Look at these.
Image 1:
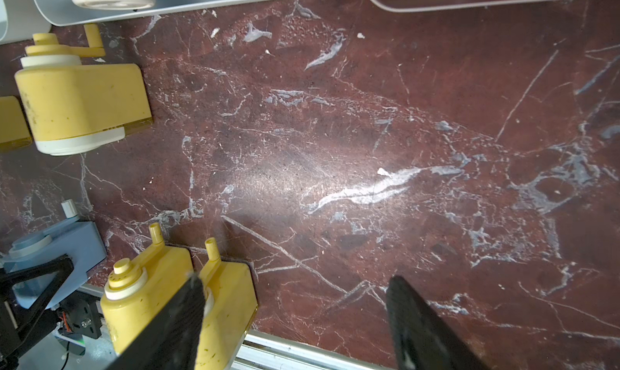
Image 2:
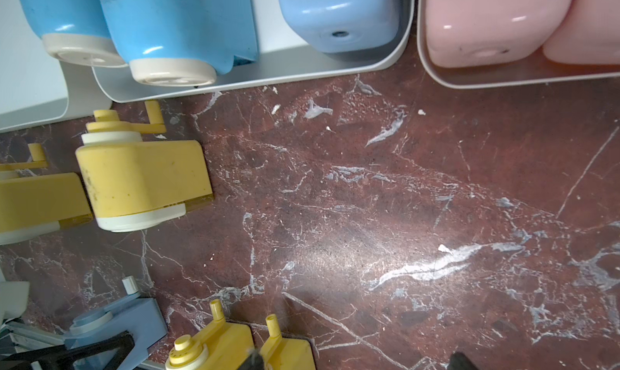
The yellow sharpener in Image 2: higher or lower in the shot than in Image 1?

lower

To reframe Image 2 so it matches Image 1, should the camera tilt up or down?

down

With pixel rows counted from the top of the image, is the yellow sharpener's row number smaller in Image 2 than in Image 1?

no

